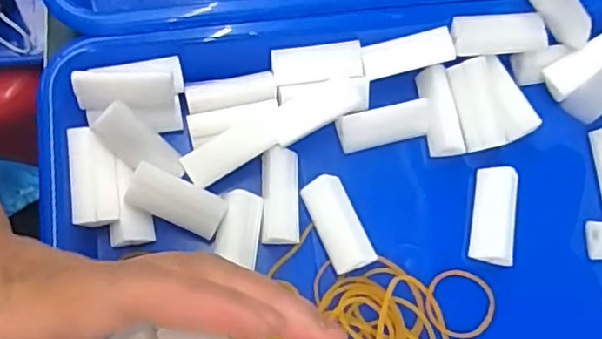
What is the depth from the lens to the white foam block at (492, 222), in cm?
28.1
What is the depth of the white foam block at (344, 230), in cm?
27.8
